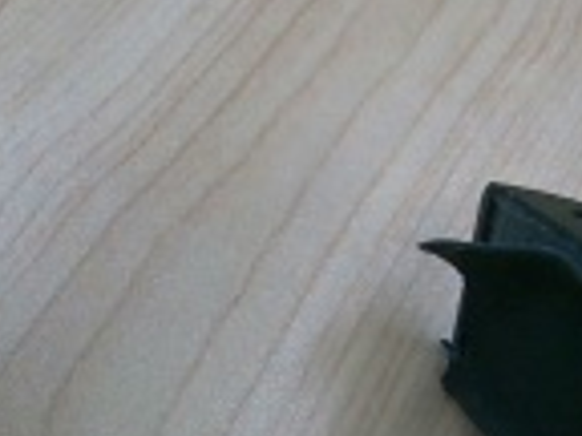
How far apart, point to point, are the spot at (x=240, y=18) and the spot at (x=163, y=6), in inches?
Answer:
0.4 inches
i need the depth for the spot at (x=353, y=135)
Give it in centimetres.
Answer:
12.3 centimetres
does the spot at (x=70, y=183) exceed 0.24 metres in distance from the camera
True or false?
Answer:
false
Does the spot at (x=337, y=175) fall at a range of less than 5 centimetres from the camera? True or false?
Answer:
false
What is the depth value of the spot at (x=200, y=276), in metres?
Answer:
0.109 metres
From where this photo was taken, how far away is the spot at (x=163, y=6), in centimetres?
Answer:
12.6 centimetres
